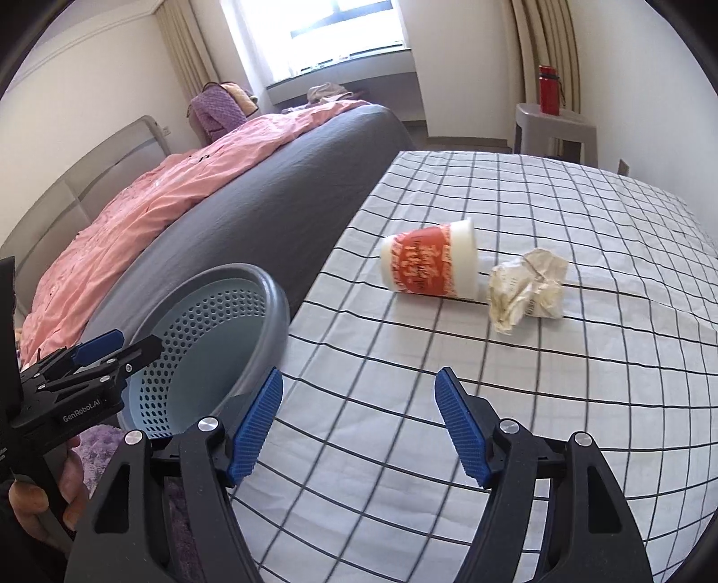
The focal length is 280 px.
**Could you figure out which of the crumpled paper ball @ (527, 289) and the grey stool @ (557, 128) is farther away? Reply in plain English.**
The grey stool, by depth.

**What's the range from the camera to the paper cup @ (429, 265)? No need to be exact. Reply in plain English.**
0.21 m, roughly.

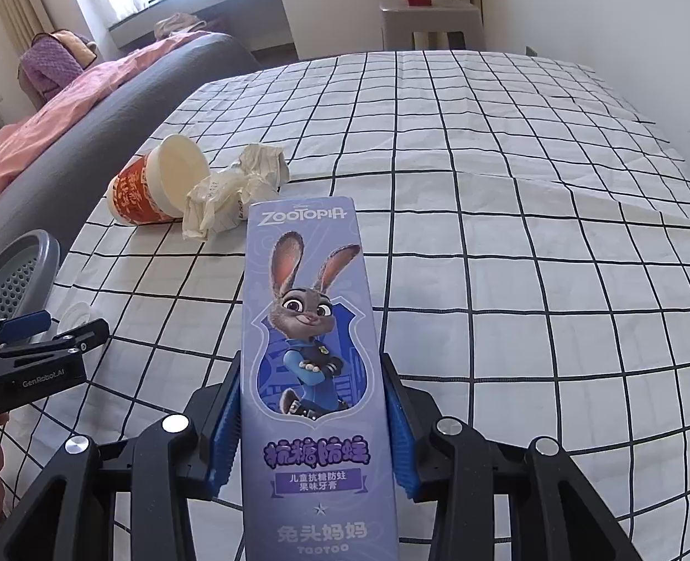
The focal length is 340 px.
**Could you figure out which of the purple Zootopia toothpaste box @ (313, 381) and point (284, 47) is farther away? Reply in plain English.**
Point (284, 47), by depth.

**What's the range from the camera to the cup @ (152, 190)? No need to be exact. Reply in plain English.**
0.22 m, roughly.

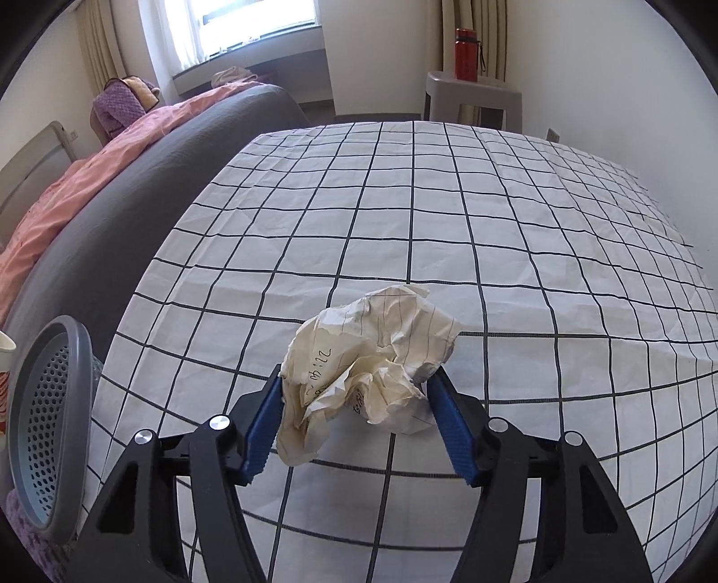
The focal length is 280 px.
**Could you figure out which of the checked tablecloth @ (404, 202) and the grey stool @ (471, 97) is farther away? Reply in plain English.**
The grey stool, by depth.

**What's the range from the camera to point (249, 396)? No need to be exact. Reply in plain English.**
0.09 m, roughly.

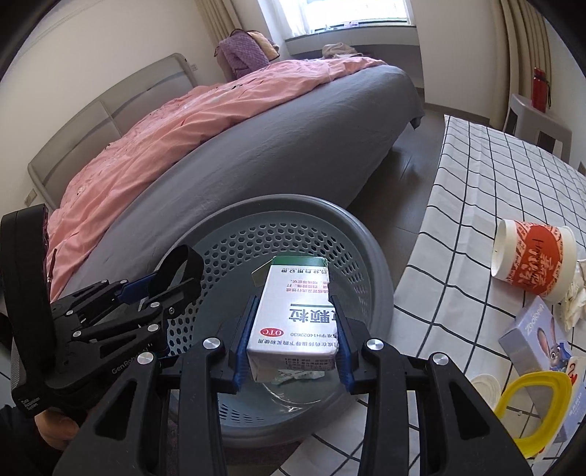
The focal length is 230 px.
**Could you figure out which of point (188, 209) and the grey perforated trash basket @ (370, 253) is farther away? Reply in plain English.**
Point (188, 209), by depth.

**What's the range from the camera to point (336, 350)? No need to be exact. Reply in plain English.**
0.08 m, roughly.

